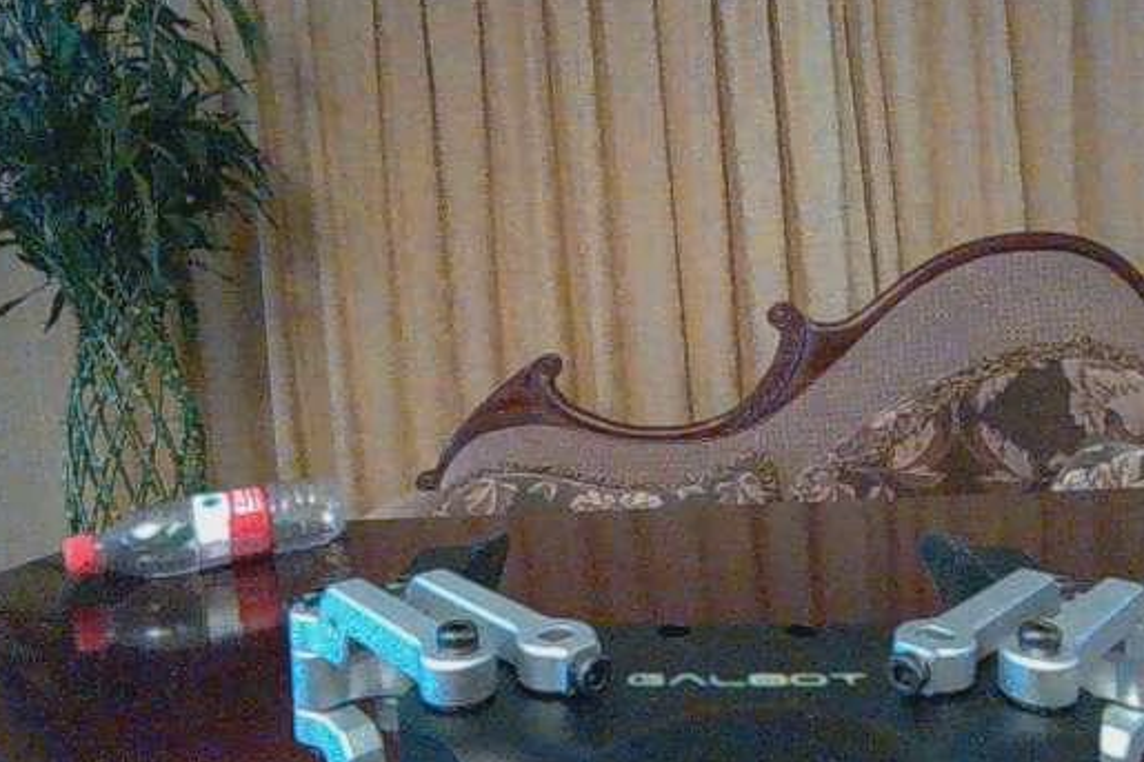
Grasp planning: width of the bottle seen at (198, 532) (cm)? -> 6.1 centimeters
